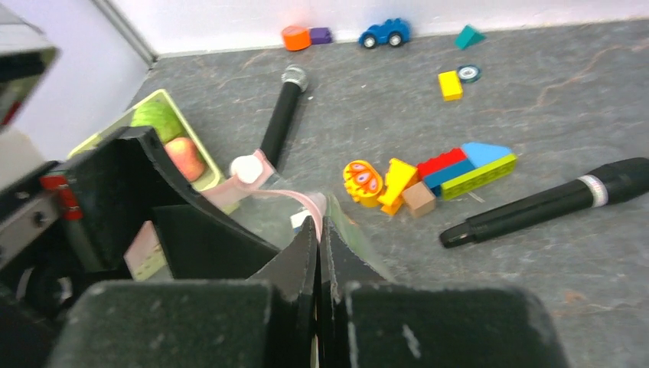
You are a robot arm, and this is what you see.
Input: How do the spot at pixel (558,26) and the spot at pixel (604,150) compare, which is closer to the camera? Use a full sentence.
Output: Comparing the spot at pixel (558,26) with the spot at pixel (604,150), the nearer to the camera is the spot at pixel (604,150).
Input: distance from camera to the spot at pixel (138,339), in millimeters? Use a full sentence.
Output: From the viewpoint of this photo, the spot at pixel (138,339) is 31 millimetres away.
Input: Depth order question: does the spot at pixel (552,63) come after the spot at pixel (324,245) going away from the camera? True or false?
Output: true
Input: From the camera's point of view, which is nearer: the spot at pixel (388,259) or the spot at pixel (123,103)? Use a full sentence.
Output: Of the spot at pixel (123,103) and the spot at pixel (388,259), the one nearer the lens is the spot at pixel (388,259).
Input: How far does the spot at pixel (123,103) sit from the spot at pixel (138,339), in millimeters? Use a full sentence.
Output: The estimated distance from the spot at pixel (123,103) to the spot at pixel (138,339) is 966 millimetres.
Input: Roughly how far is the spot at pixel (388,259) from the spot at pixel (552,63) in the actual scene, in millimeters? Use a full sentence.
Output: In the real scene, the spot at pixel (388,259) and the spot at pixel (552,63) are separated by 393 millimetres, point to point.
